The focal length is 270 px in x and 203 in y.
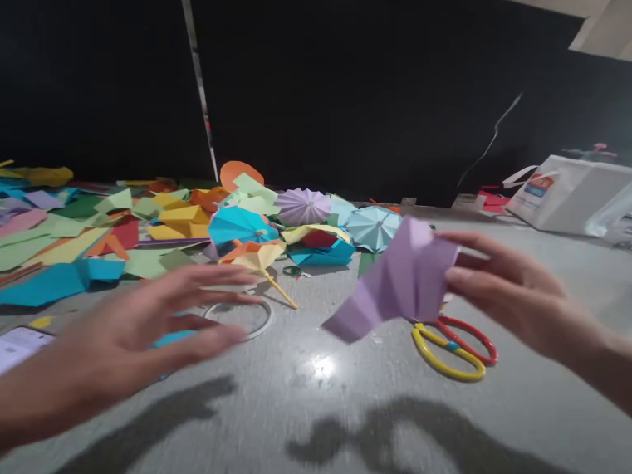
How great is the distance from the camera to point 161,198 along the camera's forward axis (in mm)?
611

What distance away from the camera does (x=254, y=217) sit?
0.489 metres

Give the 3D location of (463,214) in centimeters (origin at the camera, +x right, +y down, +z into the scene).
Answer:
(48.8, -10.0, 84.6)

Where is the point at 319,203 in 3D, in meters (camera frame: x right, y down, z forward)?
(0.009, -0.098, 0.589)

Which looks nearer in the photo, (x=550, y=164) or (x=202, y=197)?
(x=202, y=197)

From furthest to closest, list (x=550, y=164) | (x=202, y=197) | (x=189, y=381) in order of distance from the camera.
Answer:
(x=550, y=164), (x=202, y=197), (x=189, y=381)

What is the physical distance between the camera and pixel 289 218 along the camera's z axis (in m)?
0.555

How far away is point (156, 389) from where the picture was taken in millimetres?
272

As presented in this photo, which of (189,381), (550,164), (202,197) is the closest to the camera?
(189,381)

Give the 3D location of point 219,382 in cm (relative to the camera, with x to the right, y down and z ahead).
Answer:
(-9.6, 19.6, 28.1)

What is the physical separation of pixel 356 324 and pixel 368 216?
389 mm

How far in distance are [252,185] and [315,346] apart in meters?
0.432

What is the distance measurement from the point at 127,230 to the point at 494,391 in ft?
2.210

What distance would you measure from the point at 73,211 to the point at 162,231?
233 mm

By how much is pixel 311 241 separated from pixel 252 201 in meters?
0.158

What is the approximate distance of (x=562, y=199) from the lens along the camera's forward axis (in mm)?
710

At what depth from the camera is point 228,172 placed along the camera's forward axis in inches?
27.19

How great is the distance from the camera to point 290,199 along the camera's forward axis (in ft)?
1.832

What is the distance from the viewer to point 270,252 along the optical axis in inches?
15.46

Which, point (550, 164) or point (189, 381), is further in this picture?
point (550, 164)

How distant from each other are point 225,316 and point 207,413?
137 mm

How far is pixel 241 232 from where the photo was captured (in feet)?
1.428
